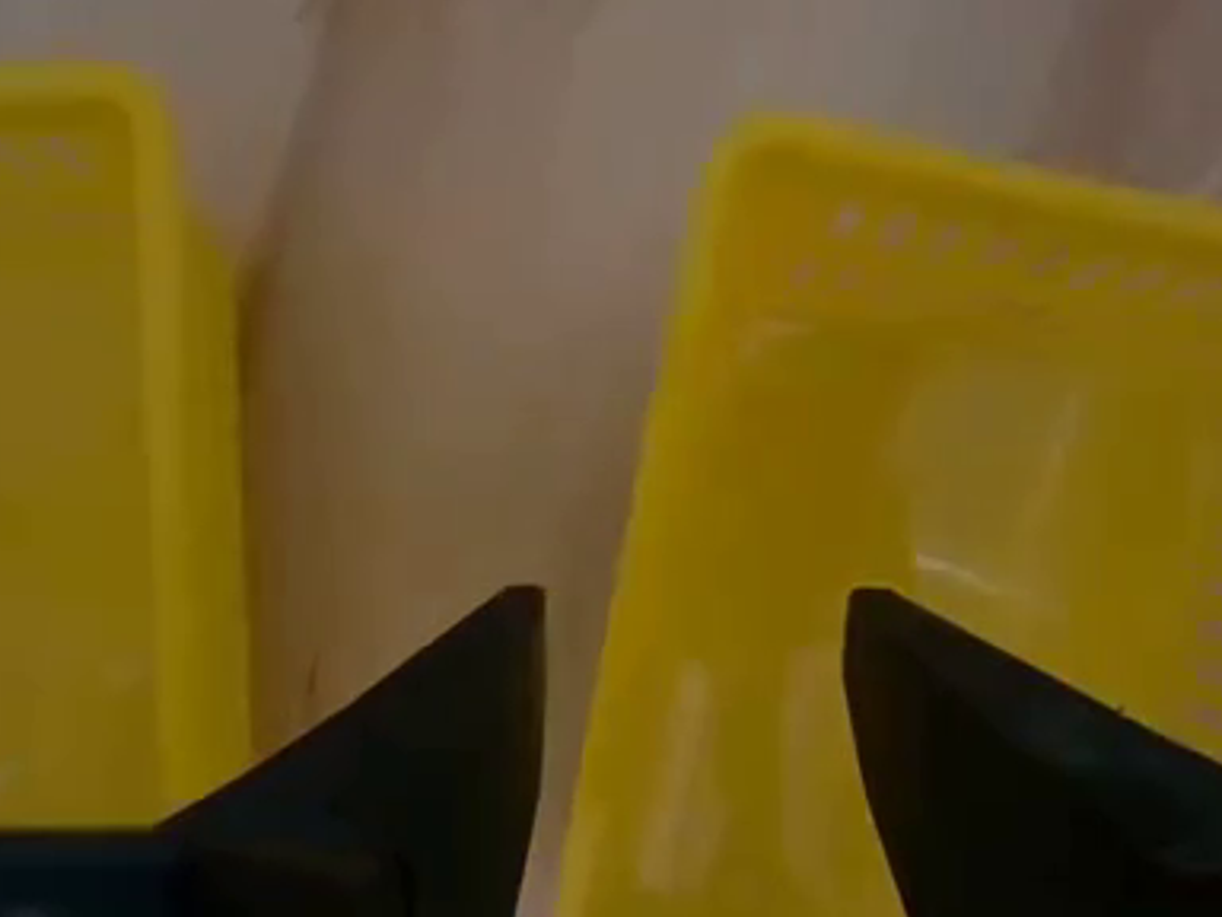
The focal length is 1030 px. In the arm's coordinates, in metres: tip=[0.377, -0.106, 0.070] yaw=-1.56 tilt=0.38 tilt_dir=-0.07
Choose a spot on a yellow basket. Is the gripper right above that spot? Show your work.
Yellow basket: at (1188, 434)
Going straight down, the gripper lands at: (668, 591)
Error right in the picture ≈ 0.088 m
Error up in the picture ≈ 0.027 m
Picture right, in the arm's axes = (cos(yaw), sin(yaw)) = (cos(-1.56), sin(-1.56)) = (0.011, -1.000)
Picture up, in the arm's axes = (-sin(yaw), cos(yaw)) = (1.000, 0.011)
Move = error right × picture right + error up × picture up = 0.088 × (0.011, -1.000) + 0.027 × (1.000, 0.011) = (0.028, -0.088) m
New position = tip + move = (0.377, -0.106) + (0.028, -0.088) = (0.405, -0.194) m
Length of the move = √(0.028² + (-0.088)²) = 0.092 m
Lined up (within 0.02 m)? 0.092 ≥ 0.02, so no
